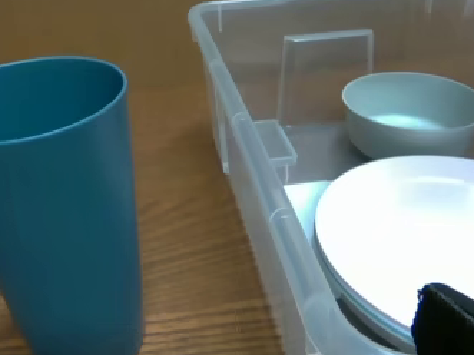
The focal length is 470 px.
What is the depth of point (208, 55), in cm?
33.8
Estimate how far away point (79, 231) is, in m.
0.200
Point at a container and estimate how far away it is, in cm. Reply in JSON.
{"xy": [289, 46], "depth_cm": 45.9}
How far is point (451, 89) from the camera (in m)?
0.429
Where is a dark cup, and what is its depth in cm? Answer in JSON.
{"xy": [15, 163], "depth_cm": 17.3}
